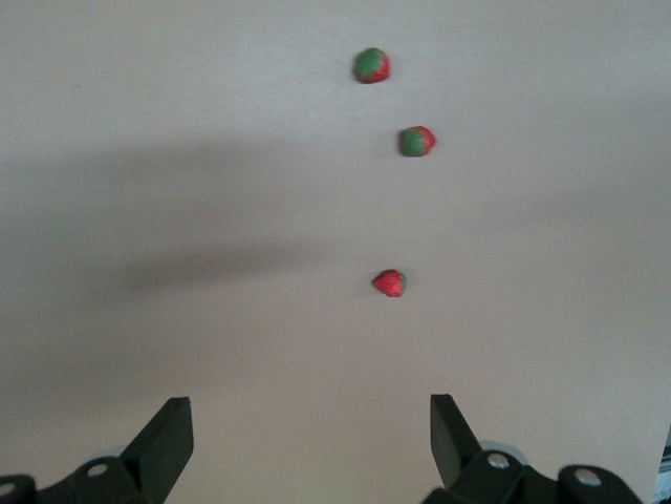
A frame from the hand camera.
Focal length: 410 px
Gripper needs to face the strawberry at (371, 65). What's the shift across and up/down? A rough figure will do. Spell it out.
Forty-five millimetres right and two hundred thirteen millimetres up
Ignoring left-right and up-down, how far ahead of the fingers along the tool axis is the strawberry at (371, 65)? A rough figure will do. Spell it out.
Two hundred fifty-two millimetres
